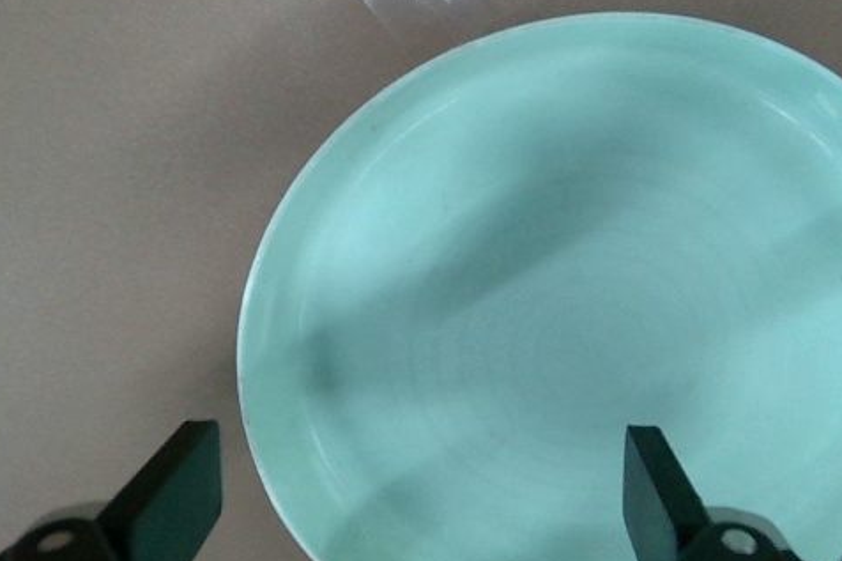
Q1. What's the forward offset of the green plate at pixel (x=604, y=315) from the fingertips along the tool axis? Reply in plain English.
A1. That'd be 1.9 cm.

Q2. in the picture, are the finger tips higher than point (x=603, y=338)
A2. No.

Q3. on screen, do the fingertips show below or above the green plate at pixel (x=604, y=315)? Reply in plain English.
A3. In the picture, the fingertips are below the green plate at pixel (x=604, y=315).

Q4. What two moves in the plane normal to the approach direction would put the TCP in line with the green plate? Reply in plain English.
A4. Move 4.6 cm to the right and 2.5 cm up.

